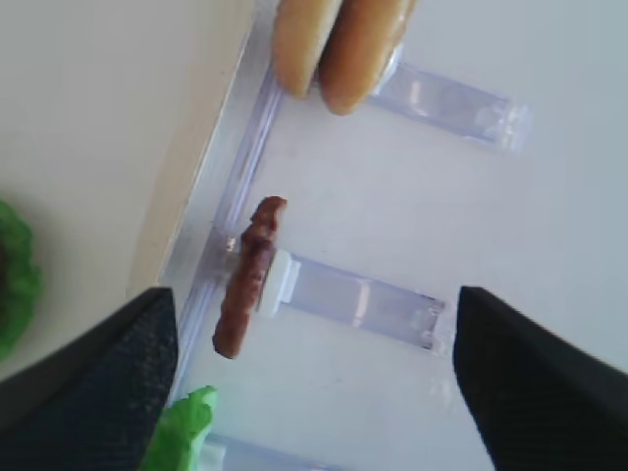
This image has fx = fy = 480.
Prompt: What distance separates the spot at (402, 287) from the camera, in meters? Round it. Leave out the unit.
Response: 0.33

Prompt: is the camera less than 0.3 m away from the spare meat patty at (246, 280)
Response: yes

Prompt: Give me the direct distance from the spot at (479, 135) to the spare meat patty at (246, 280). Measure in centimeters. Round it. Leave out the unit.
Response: 20

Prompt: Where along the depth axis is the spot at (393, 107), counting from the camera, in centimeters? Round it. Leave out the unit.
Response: 33

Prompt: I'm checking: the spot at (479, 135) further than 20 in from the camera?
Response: no

